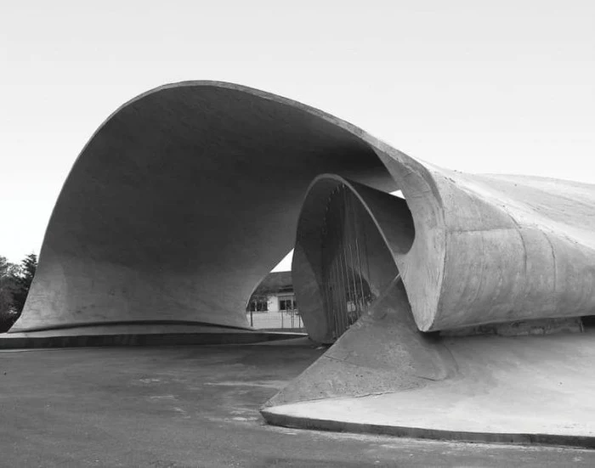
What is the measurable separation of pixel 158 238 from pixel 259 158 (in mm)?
7957

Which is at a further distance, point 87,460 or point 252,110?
point 252,110

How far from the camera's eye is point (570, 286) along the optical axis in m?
10.8

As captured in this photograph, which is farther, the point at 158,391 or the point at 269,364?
the point at 269,364

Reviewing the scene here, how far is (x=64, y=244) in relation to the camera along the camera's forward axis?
77.2ft

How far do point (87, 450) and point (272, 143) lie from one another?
39.2 ft

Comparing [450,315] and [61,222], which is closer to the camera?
[450,315]

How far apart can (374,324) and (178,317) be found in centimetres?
1745

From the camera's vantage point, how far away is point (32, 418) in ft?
26.7

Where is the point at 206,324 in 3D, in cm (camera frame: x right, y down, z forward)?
(-395, 396, 2772)

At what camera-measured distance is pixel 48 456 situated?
19.1 ft

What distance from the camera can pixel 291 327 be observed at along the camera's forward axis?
42.6m

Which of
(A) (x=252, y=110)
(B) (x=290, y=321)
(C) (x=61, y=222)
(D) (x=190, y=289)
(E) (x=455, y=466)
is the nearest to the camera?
(E) (x=455, y=466)

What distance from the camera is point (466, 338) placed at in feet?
34.7

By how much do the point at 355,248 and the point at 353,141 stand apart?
447 cm

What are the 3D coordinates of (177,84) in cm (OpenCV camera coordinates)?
(-282, -351, 1494)

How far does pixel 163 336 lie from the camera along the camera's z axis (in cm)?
2591

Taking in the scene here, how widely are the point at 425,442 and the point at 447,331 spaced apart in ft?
13.9

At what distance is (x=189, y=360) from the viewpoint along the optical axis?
56.5ft

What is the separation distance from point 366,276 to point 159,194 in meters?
9.22

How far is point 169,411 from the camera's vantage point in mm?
8820

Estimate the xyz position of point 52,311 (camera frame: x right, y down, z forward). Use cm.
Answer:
(-910, 287, 2359)

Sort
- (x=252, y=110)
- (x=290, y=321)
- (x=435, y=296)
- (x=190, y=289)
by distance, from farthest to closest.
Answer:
(x=290, y=321) → (x=190, y=289) → (x=252, y=110) → (x=435, y=296)
